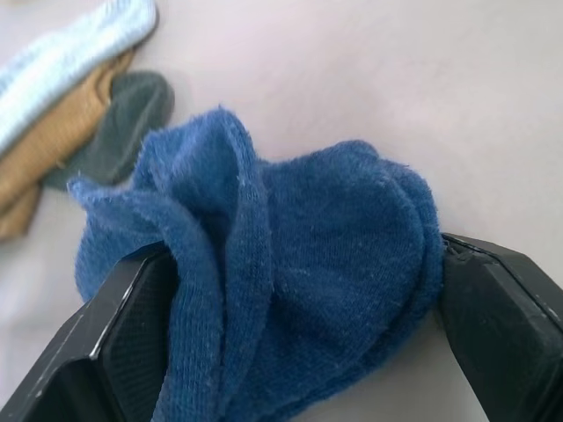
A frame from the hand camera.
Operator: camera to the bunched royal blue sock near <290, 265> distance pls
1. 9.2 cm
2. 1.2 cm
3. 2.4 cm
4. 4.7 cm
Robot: 1.
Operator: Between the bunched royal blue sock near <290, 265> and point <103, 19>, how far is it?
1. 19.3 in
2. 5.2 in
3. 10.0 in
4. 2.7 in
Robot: 3.
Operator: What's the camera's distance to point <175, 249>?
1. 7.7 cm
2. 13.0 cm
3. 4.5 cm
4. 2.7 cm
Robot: 1.
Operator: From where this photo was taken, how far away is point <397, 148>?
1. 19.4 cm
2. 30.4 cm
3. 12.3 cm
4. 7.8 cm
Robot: 3.
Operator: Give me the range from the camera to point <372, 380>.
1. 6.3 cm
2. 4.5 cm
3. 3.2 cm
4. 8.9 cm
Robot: 4.
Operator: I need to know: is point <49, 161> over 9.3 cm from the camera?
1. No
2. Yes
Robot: 2.
